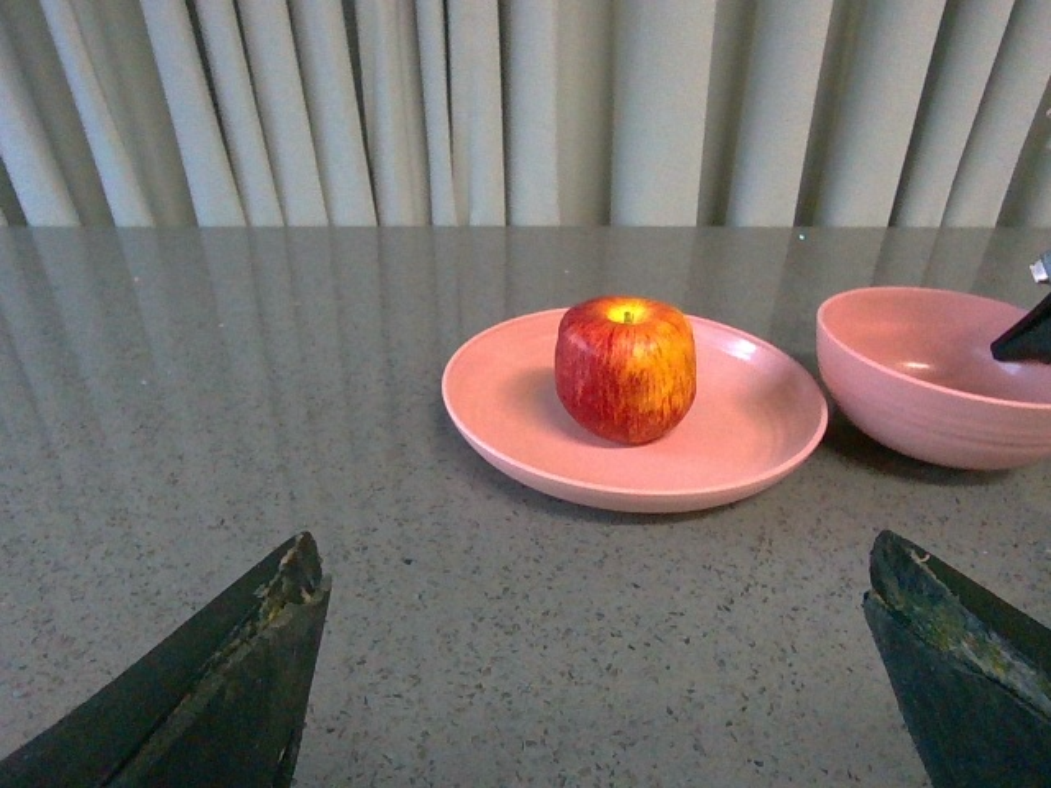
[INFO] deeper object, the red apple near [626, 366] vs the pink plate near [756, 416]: The pink plate
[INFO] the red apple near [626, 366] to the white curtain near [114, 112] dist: 66.2cm
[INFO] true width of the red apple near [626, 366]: 6.7cm
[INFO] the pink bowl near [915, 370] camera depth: 38.4cm
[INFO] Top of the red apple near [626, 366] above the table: 7.2cm
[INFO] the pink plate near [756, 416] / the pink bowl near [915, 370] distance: 11.3cm
